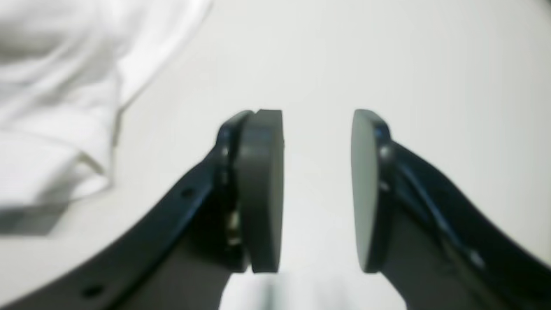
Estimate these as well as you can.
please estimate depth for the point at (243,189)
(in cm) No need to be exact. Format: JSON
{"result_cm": 9}
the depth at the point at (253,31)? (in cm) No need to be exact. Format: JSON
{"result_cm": 27}
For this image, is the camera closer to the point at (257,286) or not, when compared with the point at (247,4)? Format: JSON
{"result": true}
